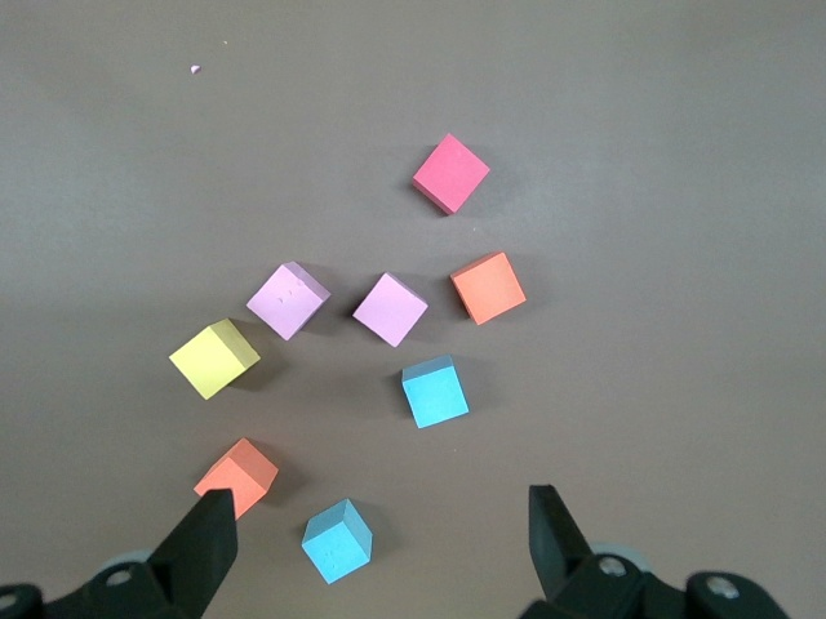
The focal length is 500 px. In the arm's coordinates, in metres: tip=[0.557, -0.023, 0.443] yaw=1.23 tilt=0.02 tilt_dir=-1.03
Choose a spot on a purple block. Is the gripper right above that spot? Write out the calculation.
Purple block: pixel (391, 308)
Where the gripper would land: (406, 321)
Error right in the image ≈ -0.015 m
Error up in the image ≈ 0.014 m
Image right, in the arm's axes = (cos(yaw), sin(yaw)) = (cos(1.23), sin(1.23)) = (0.334, 0.942)
Image up, in the arm's axes = (-sin(yaw), cos(yaw)) = (-0.942, 0.334)
Move = error right × image right + error up × image up = -0.015 × (0.334, 0.942) + 0.014 × (-0.942, 0.334) = (-0.018, -0.009) m
Goal = tip + move = (0.557, -0.023) + (-0.018, -0.009) = (0.539, -0.032) m
Distance to move = √((-0.018)² + (-0.009)²) = 0.02012 m
Lined up (within 0.02 m)? 0.02012 ≥ 0.02, so no
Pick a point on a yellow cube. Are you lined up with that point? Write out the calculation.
Yellow cube: pixel (216, 355)
Where the gripper would land: (406, 321)
Error right in the image ≈ -0.211 m
Error up in the image ≈ -0.034 m
Image right, in the arm's axes = (cos(yaw), sin(yaw)) = (cos(1.23), sin(1.23)) = (0.334, 0.942)
Image up, in the arm's axes = (-sin(yaw), cos(yaw)) = (-0.942, 0.334)
Move = error right × image right + error up × image up = -0.211 × (0.334, 0.942) + (-0.034) × (-0.942, 0.334) = (-0.038, -0.210) m
Goal = tip + move = (0.557, -0.023) + (-0.038, -0.210) = (0.519, -0.233) m
Distance to move = √((-0.038)² + (-0.210)²) = 0.213 m
Lined up (within 0.02 m)? 0.213 ≥ 0.02, so no
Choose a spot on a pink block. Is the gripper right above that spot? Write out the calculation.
Pink block: pixel (452, 173)
Where the gripper would land: (406, 321)
Error right in the image ≈ 0.051 m
Error up in the image ≈ 0.157 m
Image right, in the arm's axes = (cos(yaw), sin(yaw)) = (cos(1.23), sin(1.23)) = (0.334, 0.942)
Image up, in the arm's axes = (-sin(yaw), cos(yaw)) = (-0.942, 0.334)
Move = error right × image right + error up × image up = 0.051 × (0.334, 0.942) + 0.157 × (-0.942, 0.334) = (-0.131, 0.100) m
Goal = tip + move = (0.557, -0.023) + (-0.131, 0.100) = (0.426, 0.077) m
Distance to move = √((-0.131)² + 0.100²) = 0.165 m
Lined up (within 0.02 m)? 0.165 ≥ 0.02, so no
